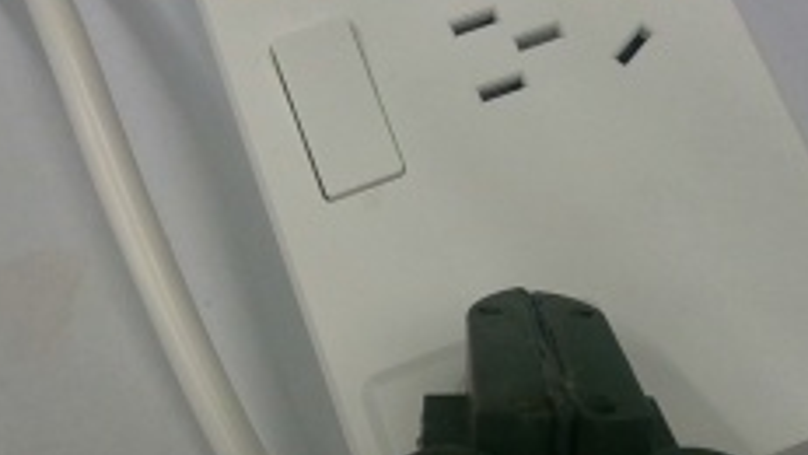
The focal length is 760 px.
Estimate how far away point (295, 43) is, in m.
0.125
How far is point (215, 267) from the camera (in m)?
0.144
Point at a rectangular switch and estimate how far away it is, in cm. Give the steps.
Position in the image: (320, 57)
Endpoints: (297, 122), (376, 93)
Apparent size = √((376 - 297)² + (122 - 93)²) = 84 px
True size ≈ 1.4 cm
Distance = focal length · true size / apparent size = 760 · 1.4 / 84 = 12.7 cm
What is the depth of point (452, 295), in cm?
11.8
